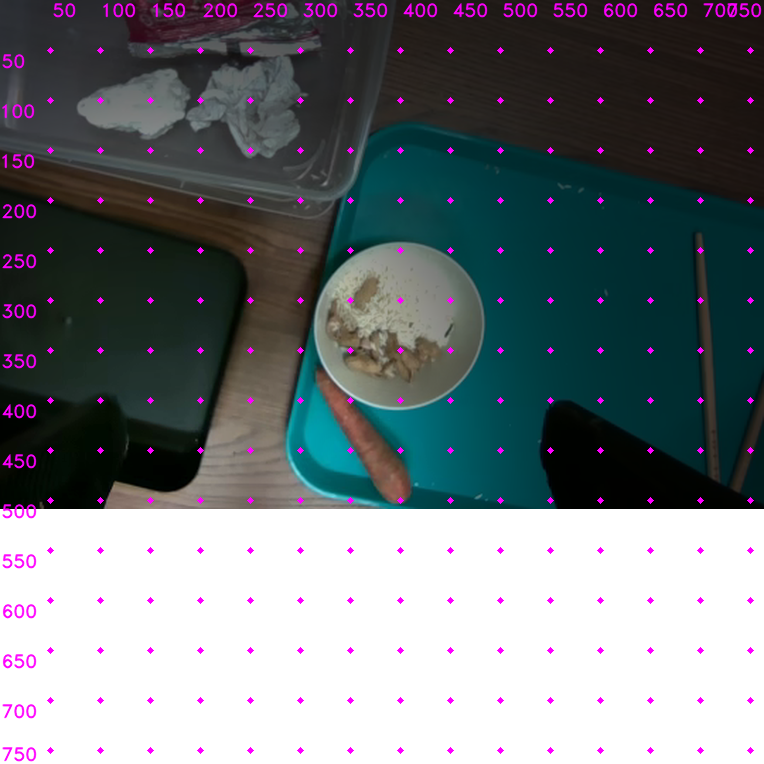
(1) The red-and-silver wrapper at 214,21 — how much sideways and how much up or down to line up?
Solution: Go 79 mm left and 78 mm up.
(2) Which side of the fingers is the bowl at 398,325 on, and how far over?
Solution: About 47 mm right.
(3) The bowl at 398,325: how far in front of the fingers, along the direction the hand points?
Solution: 215 mm ahead.
